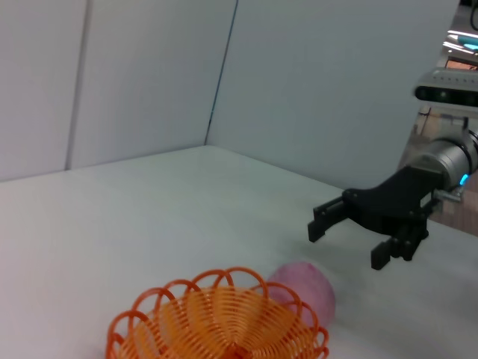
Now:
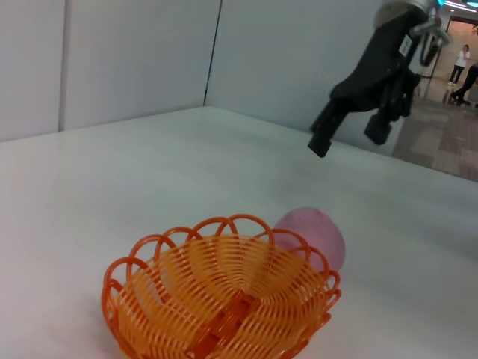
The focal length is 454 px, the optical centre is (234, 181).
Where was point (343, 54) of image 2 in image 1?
[340, 102]
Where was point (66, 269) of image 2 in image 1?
[69, 315]
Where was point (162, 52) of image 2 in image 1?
[168, 96]
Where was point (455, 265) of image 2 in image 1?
[442, 319]
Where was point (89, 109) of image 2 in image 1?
[96, 149]
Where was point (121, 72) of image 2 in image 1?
[128, 115]
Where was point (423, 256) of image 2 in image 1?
[412, 309]
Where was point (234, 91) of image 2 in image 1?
[236, 132]
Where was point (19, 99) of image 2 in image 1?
[30, 141]
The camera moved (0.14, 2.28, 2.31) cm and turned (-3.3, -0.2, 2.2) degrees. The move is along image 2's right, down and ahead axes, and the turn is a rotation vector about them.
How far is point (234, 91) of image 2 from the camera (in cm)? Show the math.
In image 1: (236, 132)
Lens distortion: small
Without the rotation = (236, 132) rotated by (3.3, 0.2, -2.2) degrees = (235, 105)
Parallax in y = 105 - 91 = 14 px
Pixels from centre = 105 - 181 = -76 px
Depth = (focal length * move down - pixels from centre * move ahead) / parallax = (454 * 2.28 - (-76) * 2.31) / 14 = (1035.12 - (-175.56)) / 14 = 1210.68 / 14 = 86.5 cm
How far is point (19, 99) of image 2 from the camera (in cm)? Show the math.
In image 1: (30, 141)
Lens distortion: small
Without the rotation = (30, 141) rotated by (3.3, 0.2, -2.2) degrees = (29, 122)
Parallax in y = 122 - 99 = 23 px
Pixels from centre = 122 - 181 = -59 px
Depth = (focal length * move down - pixels from centre * move ahead) / parallax = (454 * 2.28 - (-59) * 2.31) / 23 = (1035.12 - (-136.29)) / 23 = 1171.41 / 23 = 50.9 cm
